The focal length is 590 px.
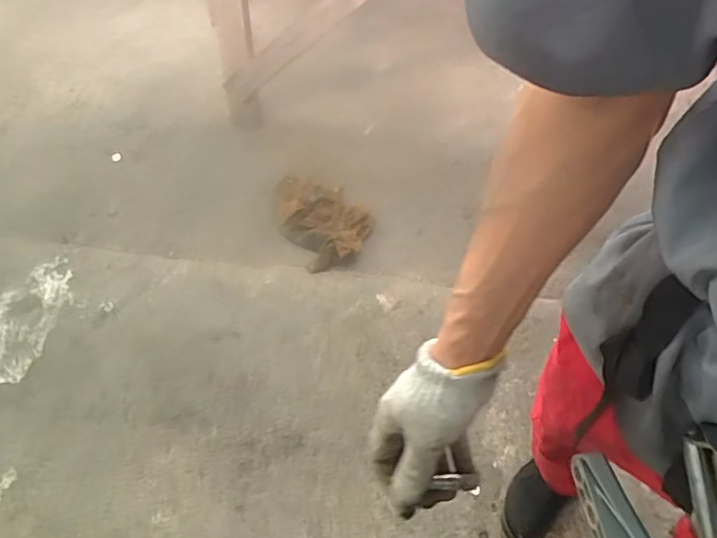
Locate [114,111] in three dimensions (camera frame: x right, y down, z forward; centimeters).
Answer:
(-79.7, -51.8, 199.9)

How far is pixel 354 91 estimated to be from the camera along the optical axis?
6.017 ft

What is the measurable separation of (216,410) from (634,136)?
120.5 cm

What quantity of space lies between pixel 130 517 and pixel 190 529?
0.465 ft

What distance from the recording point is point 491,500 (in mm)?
1213

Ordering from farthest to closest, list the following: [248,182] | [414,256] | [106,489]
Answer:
[248,182]
[414,256]
[106,489]

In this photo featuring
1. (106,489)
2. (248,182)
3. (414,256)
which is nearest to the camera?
(106,489)

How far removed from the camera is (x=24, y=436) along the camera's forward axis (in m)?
1.428

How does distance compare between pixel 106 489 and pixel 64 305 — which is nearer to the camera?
pixel 106 489

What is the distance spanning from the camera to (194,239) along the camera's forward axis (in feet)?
5.537

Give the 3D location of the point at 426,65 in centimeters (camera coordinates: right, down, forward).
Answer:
(22.6, -66.5, 193.5)

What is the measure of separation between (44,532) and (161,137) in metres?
1.144

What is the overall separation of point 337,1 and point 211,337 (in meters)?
0.879

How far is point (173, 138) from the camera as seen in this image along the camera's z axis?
6.140ft

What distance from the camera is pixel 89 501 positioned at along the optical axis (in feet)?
4.396

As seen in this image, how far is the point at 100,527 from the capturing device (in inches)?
51.47

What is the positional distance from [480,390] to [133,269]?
1.393 metres

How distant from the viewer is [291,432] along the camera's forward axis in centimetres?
134.8

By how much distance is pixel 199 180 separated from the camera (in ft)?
5.845

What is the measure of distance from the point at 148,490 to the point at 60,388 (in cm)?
35.4

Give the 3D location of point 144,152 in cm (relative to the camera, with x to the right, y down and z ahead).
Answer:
(-66.5, -36.2, 189.1)

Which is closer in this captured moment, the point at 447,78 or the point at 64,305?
the point at 64,305
